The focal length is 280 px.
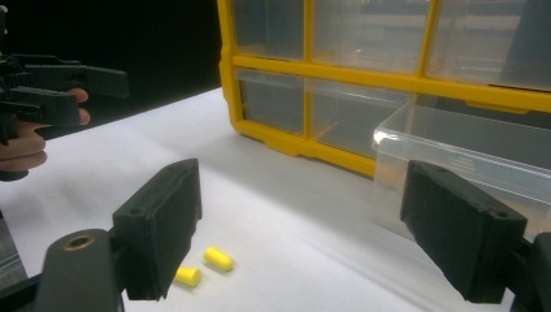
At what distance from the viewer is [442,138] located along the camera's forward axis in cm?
23.4

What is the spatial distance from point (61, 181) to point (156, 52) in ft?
1.005

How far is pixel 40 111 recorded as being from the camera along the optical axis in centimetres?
19.6

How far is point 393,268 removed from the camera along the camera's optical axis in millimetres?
219

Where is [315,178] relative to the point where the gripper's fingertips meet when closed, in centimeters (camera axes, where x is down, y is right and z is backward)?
(2.0, 3.8, -21.8)

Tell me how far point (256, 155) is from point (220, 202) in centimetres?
10.3

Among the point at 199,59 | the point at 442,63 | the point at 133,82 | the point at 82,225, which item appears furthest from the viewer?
the point at 199,59

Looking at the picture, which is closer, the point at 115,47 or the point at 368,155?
the point at 368,155

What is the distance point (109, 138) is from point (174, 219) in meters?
0.447

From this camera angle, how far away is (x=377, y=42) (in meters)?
0.263

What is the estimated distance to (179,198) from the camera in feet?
0.255

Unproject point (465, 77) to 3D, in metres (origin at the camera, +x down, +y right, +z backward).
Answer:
(-0.063, 0.153, -0.224)

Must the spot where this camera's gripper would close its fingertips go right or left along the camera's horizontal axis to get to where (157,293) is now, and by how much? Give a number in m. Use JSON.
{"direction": "left", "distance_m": 0.037}

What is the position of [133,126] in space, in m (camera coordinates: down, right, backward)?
(-0.050, -0.246, -0.488)

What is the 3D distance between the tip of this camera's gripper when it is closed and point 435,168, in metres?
0.048

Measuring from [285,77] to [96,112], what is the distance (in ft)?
1.209

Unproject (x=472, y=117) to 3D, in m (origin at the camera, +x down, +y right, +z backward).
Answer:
(-0.029, 0.151, -0.215)

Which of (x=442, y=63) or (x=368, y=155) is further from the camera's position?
(x=368, y=155)

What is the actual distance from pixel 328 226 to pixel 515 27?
205 millimetres

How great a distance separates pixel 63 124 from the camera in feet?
0.664

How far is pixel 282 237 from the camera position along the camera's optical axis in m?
0.253

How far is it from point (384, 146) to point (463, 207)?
0.414 feet

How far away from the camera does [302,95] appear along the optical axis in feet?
1.123

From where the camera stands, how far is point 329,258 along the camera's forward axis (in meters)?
0.231

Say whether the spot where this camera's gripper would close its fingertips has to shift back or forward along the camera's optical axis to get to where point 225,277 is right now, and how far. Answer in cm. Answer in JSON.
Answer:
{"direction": "forward", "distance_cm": 10.7}

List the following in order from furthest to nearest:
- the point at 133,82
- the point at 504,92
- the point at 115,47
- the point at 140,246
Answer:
the point at 133,82 → the point at 115,47 → the point at 504,92 → the point at 140,246
